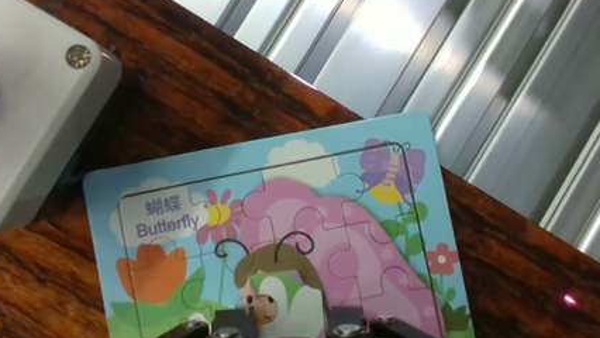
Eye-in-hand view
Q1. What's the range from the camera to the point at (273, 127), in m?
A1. 0.272 m

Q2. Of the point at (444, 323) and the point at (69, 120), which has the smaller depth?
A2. The point at (69, 120)

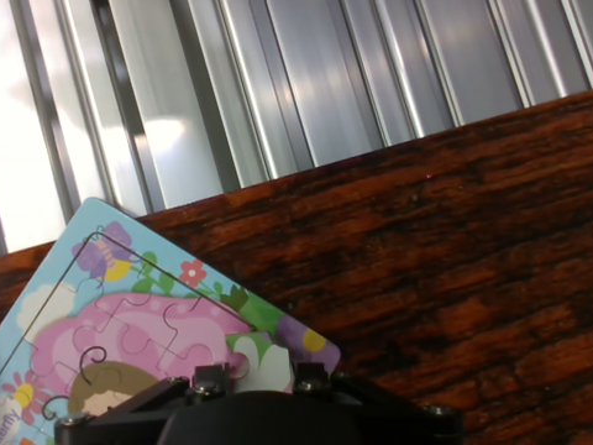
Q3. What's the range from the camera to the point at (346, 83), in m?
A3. 0.294 m

